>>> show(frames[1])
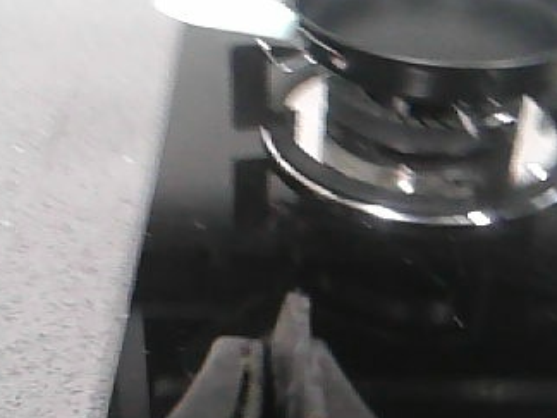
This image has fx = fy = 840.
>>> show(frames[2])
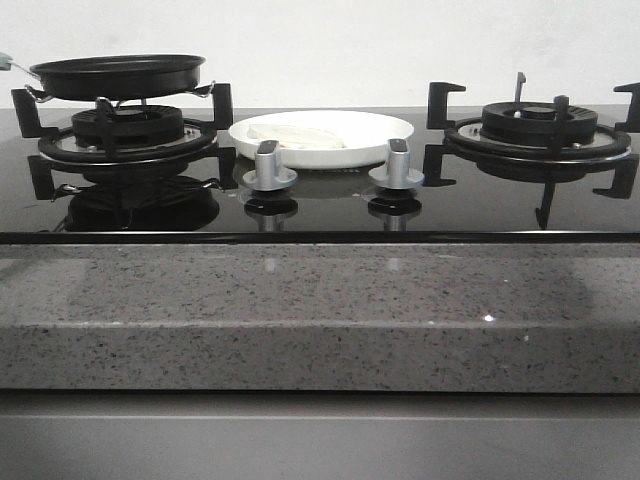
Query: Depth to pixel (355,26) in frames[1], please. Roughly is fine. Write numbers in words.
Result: seventeen inches
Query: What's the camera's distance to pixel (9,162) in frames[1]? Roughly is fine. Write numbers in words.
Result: eighteen inches
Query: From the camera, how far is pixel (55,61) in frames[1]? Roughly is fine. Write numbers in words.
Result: twenty-two inches
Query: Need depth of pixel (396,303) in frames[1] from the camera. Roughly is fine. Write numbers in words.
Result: fourteen inches
